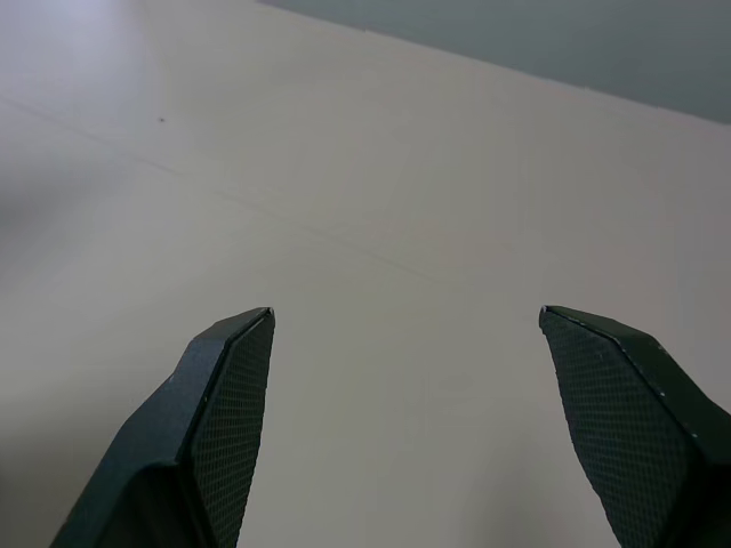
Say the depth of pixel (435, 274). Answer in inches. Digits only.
11.4
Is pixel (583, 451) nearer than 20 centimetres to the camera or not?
Yes.
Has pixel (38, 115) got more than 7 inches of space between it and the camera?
Yes.
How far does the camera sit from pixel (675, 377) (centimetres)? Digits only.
6.7
